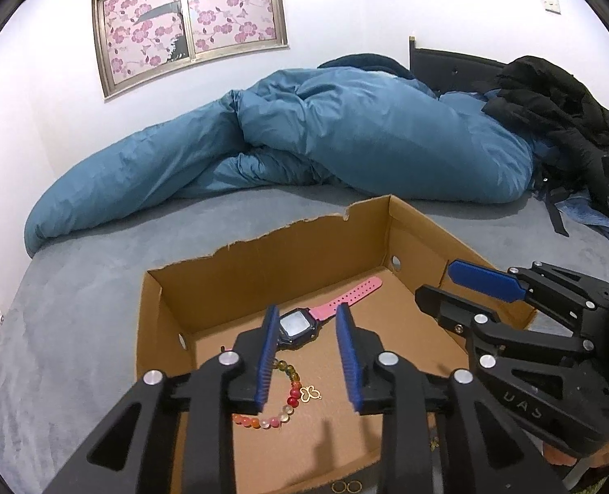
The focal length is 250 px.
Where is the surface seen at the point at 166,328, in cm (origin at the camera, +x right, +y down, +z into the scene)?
(-14.0, 8.2, 21.8)

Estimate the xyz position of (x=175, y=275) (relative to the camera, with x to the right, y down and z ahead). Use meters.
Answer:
(-0.133, 0.029, 0.233)

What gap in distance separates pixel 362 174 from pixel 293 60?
161.2 centimetres

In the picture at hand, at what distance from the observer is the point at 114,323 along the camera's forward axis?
0.966 ft

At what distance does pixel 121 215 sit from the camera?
536 mm

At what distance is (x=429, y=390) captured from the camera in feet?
0.211

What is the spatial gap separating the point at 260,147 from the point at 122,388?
1.956 ft

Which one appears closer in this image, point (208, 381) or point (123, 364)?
point (208, 381)

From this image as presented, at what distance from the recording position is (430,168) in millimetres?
397

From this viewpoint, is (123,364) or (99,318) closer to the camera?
(123,364)

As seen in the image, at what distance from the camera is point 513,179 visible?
0.403m

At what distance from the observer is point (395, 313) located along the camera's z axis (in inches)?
11.35

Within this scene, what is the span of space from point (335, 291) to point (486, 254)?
0.277 metres

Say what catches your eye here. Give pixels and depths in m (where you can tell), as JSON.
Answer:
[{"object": "open cardboard box", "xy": [262, 262], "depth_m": 0.270}, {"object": "coloured bead bracelet", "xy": [291, 399]}, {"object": "blue duvet", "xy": [304, 131], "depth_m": 0.435}, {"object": "pink-strapped digital watch", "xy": [304, 324], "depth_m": 0.272}]

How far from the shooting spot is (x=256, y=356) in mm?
84

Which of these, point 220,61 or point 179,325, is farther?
point 220,61

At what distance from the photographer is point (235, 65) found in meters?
1.370

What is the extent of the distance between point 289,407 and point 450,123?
0.485 metres
